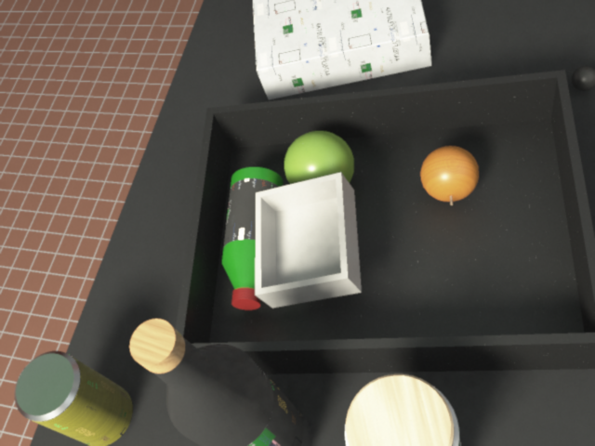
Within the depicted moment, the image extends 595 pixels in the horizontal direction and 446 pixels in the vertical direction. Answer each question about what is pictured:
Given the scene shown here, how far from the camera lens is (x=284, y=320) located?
0.741m

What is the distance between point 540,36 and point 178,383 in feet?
2.105

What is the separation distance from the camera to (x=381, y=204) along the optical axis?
782mm

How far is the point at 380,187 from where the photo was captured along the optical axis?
0.794m

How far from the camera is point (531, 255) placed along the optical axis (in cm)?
71.3

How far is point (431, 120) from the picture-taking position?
79.9cm

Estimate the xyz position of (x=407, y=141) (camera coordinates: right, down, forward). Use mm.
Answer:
(130, -96, 816)

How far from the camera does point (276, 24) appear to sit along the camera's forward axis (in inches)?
34.65

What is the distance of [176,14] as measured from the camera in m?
2.185

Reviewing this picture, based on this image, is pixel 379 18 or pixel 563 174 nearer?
pixel 563 174

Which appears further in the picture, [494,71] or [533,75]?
[494,71]

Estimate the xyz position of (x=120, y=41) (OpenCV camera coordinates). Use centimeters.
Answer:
(-56.1, -57.5, 218.3)

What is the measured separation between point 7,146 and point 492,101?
170.0 cm

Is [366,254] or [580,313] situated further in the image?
[366,254]

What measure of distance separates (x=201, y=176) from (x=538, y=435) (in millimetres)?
433

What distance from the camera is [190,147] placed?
2.923 feet

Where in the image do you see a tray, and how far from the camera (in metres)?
(307,242), 0.717 metres

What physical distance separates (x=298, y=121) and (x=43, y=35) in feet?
5.792
